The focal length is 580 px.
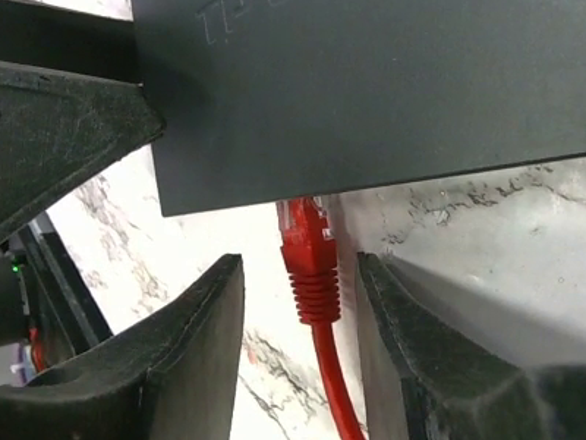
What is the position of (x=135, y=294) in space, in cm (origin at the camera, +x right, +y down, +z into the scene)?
(-7.6, 3.6, 28.7)

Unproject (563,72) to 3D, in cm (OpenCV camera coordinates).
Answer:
(3.9, -2.1, 7.9)

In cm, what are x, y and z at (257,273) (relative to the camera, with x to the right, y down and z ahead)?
(-1.2, 1.8, 19.7)

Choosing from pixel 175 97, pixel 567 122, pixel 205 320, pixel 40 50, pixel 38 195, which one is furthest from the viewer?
pixel 40 50

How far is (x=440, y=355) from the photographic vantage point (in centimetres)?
8.1

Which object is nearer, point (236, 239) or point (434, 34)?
point (434, 34)

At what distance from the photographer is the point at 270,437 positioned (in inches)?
8.08

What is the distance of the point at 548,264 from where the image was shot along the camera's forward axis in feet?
0.367

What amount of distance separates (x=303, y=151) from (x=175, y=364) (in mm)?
61

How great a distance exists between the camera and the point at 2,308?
399mm

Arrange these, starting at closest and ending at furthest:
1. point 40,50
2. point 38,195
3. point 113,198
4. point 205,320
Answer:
point 205,320, point 38,195, point 40,50, point 113,198

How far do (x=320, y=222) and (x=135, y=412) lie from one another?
0.090m

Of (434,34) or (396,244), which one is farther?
(396,244)

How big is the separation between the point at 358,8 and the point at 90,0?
0.219m

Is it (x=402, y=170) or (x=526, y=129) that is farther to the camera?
(x=402, y=170)

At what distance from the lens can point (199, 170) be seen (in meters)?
0.166

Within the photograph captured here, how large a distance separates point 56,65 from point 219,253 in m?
0.085

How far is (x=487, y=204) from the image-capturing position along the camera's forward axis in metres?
0.121

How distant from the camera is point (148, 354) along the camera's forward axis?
3.38 inches

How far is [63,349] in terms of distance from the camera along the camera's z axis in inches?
14.45

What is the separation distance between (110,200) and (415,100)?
22.5 cm

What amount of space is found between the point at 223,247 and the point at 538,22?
5.91 inches

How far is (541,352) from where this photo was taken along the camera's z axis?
11.6 centimetres
